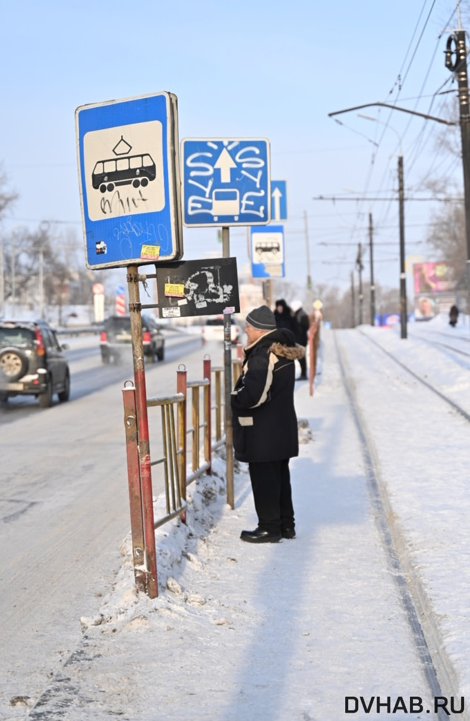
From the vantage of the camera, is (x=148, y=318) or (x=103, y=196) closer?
(x=103, y=196)

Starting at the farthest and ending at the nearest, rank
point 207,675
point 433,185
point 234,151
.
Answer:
point 433,185, point 234,151, point 207,675

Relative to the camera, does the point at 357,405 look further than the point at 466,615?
Yes

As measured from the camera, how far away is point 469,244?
24.6m

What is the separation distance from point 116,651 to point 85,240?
2.34 metres

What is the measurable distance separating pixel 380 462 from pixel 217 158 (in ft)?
13.0

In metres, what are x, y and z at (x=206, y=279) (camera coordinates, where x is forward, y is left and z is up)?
(6.11, 0.18, 0.53)

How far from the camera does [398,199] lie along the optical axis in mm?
40812

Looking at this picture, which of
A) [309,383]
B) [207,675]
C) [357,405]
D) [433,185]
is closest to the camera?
[207,675]

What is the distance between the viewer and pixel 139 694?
13.8ft

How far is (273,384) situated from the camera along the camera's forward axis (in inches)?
271

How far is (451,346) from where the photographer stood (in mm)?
34000

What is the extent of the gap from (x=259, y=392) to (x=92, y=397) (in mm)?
14142

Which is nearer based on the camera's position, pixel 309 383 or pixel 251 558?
pixel 251 558

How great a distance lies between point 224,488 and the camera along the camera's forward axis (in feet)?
29.8

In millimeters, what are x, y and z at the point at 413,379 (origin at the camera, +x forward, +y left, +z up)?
(22594, -4279, -455)

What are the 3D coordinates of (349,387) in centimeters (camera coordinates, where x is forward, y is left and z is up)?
(2094, -253, -61)

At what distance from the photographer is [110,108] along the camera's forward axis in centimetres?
545

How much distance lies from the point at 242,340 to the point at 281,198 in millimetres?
29741

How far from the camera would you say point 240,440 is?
22.8 feet

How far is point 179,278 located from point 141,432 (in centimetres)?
103

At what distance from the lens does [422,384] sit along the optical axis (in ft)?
68.5

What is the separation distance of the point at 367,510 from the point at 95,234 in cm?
399
